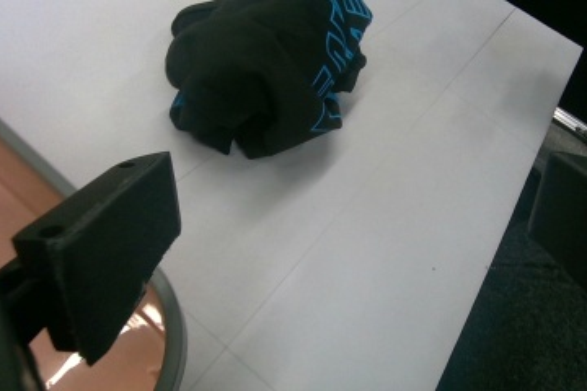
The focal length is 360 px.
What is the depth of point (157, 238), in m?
0.078
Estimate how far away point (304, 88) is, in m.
0.203
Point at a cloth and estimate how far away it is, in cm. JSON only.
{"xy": [266, 74], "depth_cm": 18.4}
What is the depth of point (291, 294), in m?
0.209
